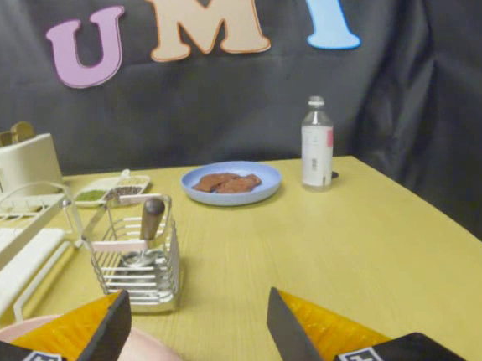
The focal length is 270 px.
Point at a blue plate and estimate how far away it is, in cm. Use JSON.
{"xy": [241, 167], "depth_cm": 59.9}
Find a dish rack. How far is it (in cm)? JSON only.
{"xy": [136, 263], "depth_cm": 25.4}
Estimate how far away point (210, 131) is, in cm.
76.5
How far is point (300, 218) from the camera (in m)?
0.41
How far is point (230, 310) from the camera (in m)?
0.24
